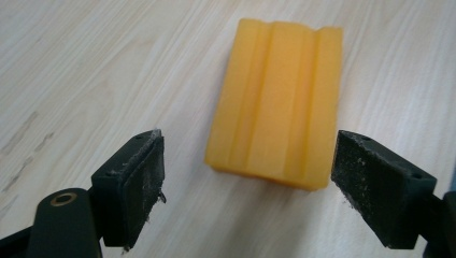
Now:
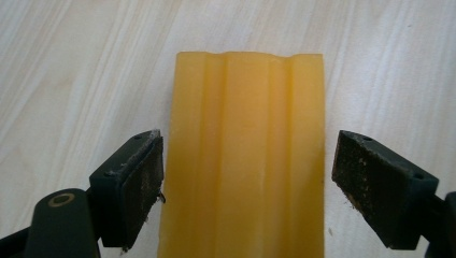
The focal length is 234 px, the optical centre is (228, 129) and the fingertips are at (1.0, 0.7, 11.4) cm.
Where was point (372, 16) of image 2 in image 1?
[383, 20]
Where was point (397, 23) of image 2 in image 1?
[402, 27]
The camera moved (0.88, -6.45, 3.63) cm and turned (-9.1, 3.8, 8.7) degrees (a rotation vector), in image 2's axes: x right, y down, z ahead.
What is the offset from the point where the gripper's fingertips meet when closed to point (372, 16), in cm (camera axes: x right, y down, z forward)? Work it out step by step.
Same point in image 1: (383, 20)
Lens distortion: small
Without the rotation = (383, 20) rotated by (9.1, -3.8, -8.7) degrees = (354, -47)
Shift in y = -47 - 16 = -63 px
Pixels from centre = -47 - 129 = -176 px
Depth = (focal length × move down - pixels from centre × move ahead) / shift = (234 × (-6.45) - (-176) × 3.63) / (-63) = (-1509.3 - (-638.88)) / (-63) = -870.42 / (-63) = 13.8 cm
Right of the camera = (x - centre x) × depth / focal length = (372 - 228) × 13.8 / 234 = 8.5 cm
Down from the camera = (y - centre y) × depth / focal length = (16 - 129) × 13.8 / 234 = -6.7 cm
From the fingertips = (right, down, depth) - fingertips = (8.5, -6.7, 13.8) - (1.0, 0.7, 11.4) = (7.5, -7.4, 2.4) cm
Would closing now pinch that exact spot? no
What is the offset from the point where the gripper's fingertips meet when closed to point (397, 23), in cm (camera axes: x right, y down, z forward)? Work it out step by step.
Same point in image 1: (402, 27)
Lens distortion: small
Without the rotation = (402, 27) rotated by (9.1, -3.8, -8.7) degrees = (373, -41)
Shift in y = -41 - 23 = -64 px
Pixels from centre = -41 - 129 = -170 px
Depth = (focal length × move down - pixels from centre × move ahead) / shift = (234 × (-6.45) - (-170) × 3.63) / (-64) = (-1509.3 - (-617.1)) / (-64) = -892.2 / (-64) = 13.9 cm
Right of the camera = (x - centre x) × depth / focal length = (397 - 228) × 13.9 / 234 = 10.0 cm
Down from the camera = (y - centre y) × depth / focal length = (23 - 129) × 13.9 / 234 = -6.3 cm
From the fingertips = (right, down, depth) - fingertips = (10.0, -6.3, 13.9) - (1.0, 0.7, 11.4) = (9.0, -7.0, 2.5) cm
Would closing now pinch that exact spot? no
